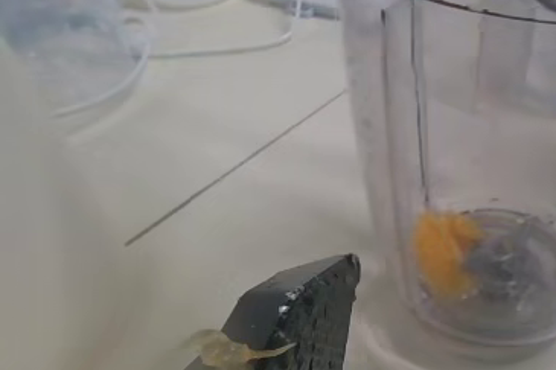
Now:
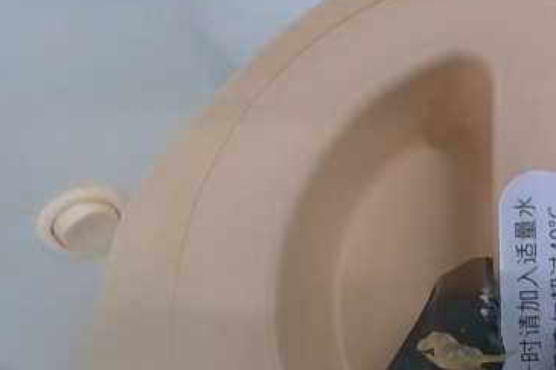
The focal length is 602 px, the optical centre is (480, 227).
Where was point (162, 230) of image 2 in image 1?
out of view
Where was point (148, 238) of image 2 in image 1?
out of view
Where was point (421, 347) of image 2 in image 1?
on the gripper
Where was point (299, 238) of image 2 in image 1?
out of view
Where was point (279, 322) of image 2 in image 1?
out of view
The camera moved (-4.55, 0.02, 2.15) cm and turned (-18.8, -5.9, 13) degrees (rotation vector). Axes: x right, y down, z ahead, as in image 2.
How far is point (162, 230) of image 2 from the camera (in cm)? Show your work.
Match in image 1: out of view, so can't triangulate
Depth ≈ 10.1 cm
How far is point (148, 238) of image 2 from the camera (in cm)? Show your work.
Match in image 1: out of view, so can't triangulate
Depth ≈ 10.1 cm
